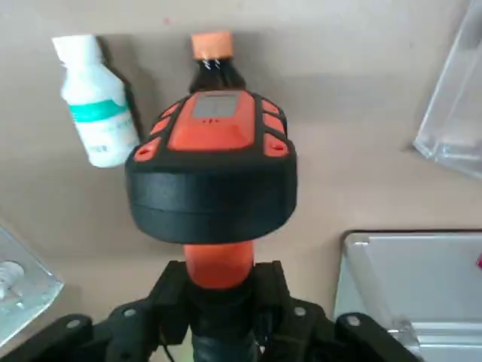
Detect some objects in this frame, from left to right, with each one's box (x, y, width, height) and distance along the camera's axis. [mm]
1. clear plastic container: [0, 225, 63, 123]; 393 mm
2. white plastic bottle: [52, 35, 87, 132]; 217 mm
3. brown glass bottle: [189, 32, 57, 62]; 204 mm
4. clear plastic container: [335, 232, 147, 130]; 246 mm
5. clear plastic container: [413, 0, 69, 177]; 255 mm

